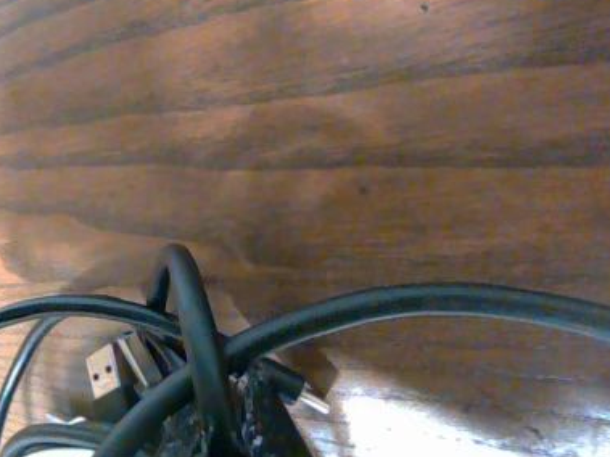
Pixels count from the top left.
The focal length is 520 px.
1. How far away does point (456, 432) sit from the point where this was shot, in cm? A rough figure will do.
About 10 centimeters.
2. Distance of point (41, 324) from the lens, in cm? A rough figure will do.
Around 15 centimeters.
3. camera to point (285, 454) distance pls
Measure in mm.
69 millimeters.
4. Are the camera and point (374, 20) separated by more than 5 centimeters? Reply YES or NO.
YES
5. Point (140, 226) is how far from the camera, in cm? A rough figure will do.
I'd estimate 13 centimeters.
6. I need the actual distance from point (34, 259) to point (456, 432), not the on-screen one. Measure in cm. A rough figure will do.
Looks like 13 centimeters.
